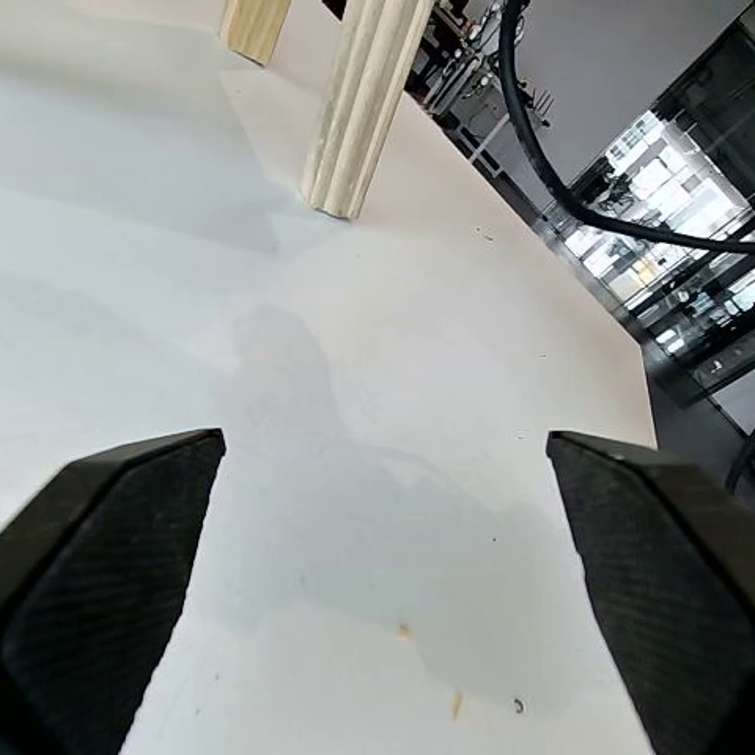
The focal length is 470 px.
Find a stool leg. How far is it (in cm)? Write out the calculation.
Position in the image: (362, 95)
Edge pixels: (328, 89), (395, 113)
Apparent size = sqrt((395 - 328)^2 + (113 - 89)^2) = 71 px
Physical size ≈ 3.7 cm
Distance from the camera = focal length * physical size / apparent size = 470 * 3.7 / 71 = 24.5 cm
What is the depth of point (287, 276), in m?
0.22
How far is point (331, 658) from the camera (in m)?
0.13
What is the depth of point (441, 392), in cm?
25.1
